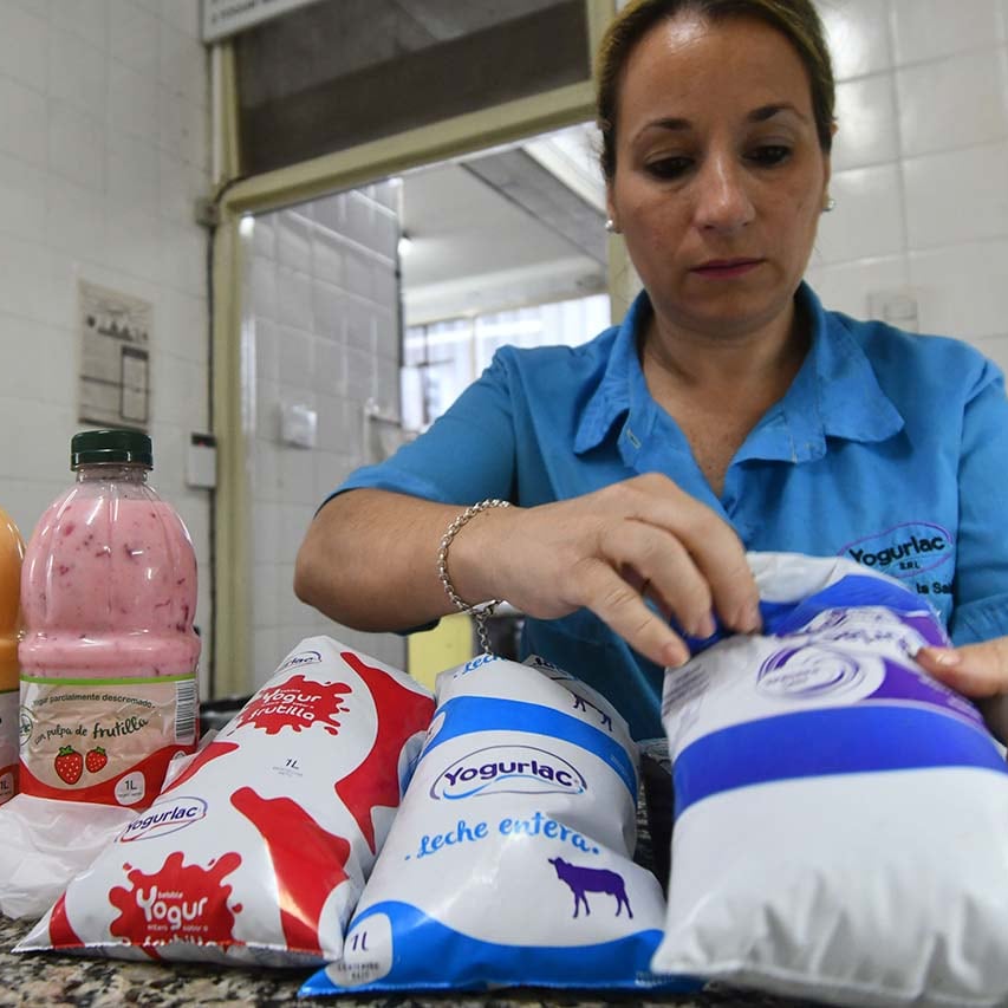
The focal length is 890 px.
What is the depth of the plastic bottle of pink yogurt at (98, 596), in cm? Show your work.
Opposite edges: (110, 429), (110, 805)
Real span ≈ 24.2 cm
Apparent span = 805 - 429 = 376 px
Depth = focal length × real span / apparent span = 890 × 24.2 / 376 = 57.3 cm
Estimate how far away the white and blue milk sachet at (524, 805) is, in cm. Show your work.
Opposite edges: (303, 985), (699, 985)
Real span ≈ 17.3 cm
Apparent span = 699 - 303 = 396 px
Depth = focal length × real span / apparent span = 890 × 17.3 / 396 = 38.9 cm
